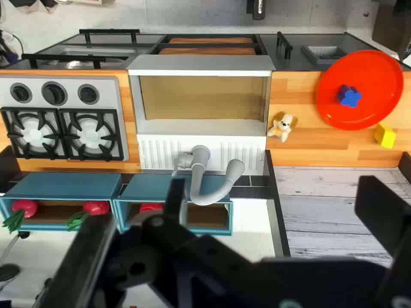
From this photo, how wide is the stove @ (58, 118), in cm? Answer: Roughly 30.4 centimetres.
what depth is the stove @ (58, 118) at
(Unit: cm) Answer: Roughly 77.3 centimetres.
Along the viewing direction, how far away is the yellow block @ (386, 136), in cm? Answer: Roughly 72.2 centimetres.
